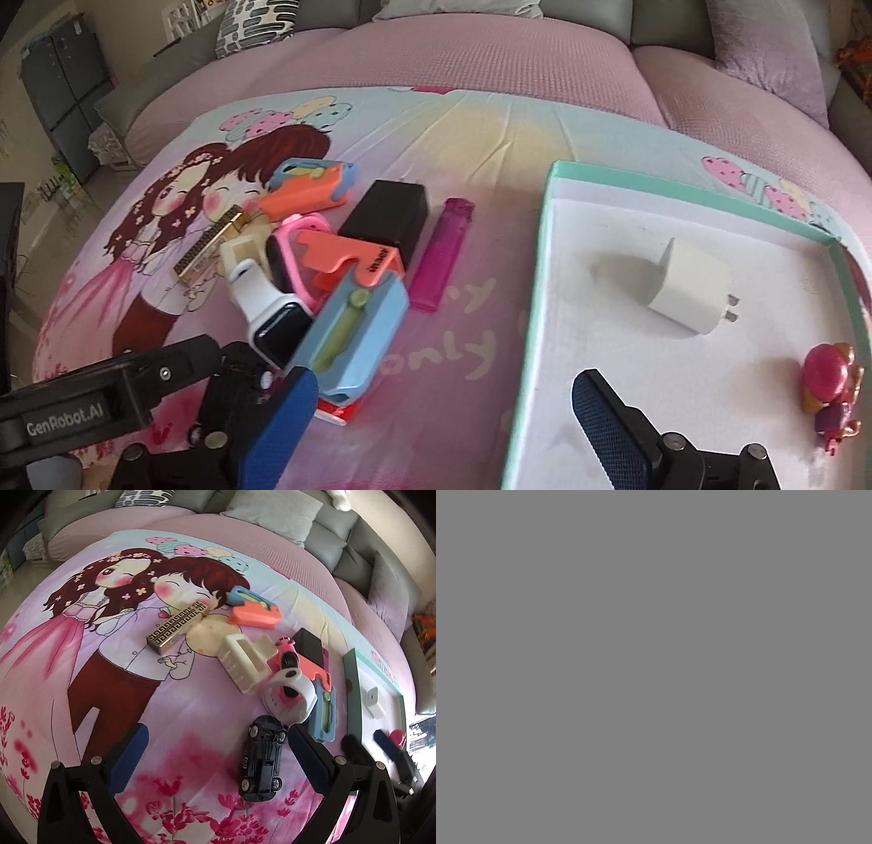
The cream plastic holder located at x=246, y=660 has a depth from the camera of 14.3 cm.
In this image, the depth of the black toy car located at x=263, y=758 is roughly 11.8 cm.
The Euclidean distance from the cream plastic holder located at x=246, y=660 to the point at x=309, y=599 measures 25.2 cm.
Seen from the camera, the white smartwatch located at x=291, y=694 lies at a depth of 14.0 cm.
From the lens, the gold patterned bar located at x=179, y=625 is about 16.1 cm away.
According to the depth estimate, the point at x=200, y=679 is 15.6 cm from the camera.
